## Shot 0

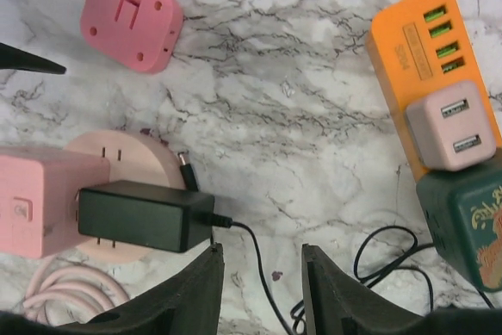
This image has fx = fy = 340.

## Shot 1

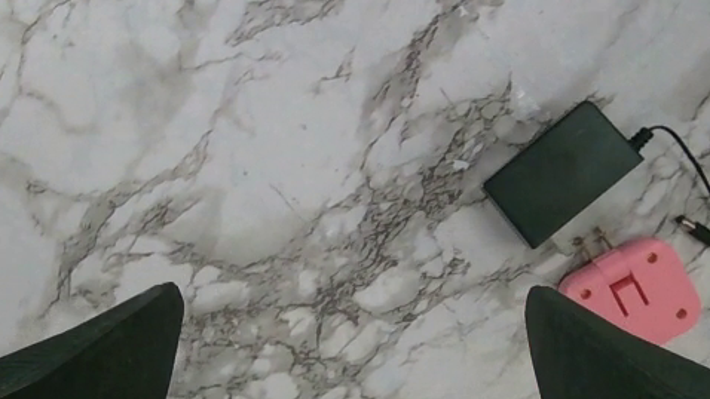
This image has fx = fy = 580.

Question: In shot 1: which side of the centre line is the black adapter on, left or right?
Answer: right

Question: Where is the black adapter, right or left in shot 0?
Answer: left

